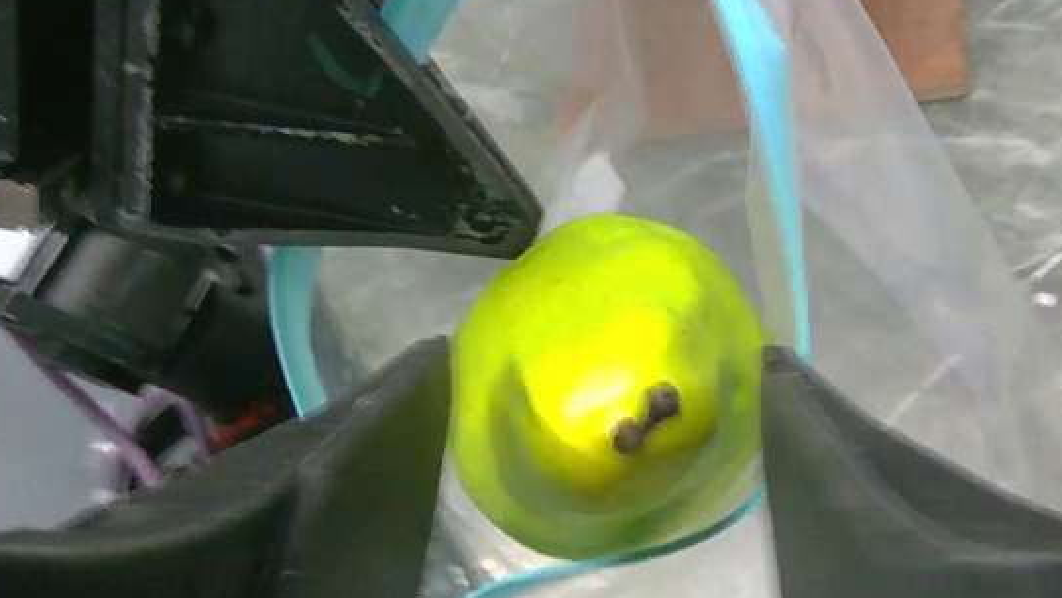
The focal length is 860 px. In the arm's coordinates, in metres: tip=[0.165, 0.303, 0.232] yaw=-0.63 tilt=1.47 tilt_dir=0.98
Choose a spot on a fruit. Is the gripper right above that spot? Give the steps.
Fruit: at (612, 380)
Where the gripper would land: (602, 362)
Error right in the picture ≈ 0.002 m
Error up in the picture ≈ -0.005 m
Picture right, in the arm's axes = (cos(yaw), sin(yaw)) = (cos(-0.63), sin(-0.63)) = (0.808, -0.589)
Picture up, in the arm's axes = (-sin(yaw), cos(yaw)) = (0.589, 0.808)
Move = error right × picture right + error up × picture up = 0.002 × (0.808, -0.589) + (-0.005) × (0.589, 0.808) = (-0.001, -0.005) m
Target = tip + move = (0.165, 0.303) + (-0.001, -0.005) = (0.164, 0.298) m
Length of the move = √((-0.001)² + (-0.005)²) = 0.005 m
Lined up (within 0.02 m)? 0.005 < 0.02, so yes
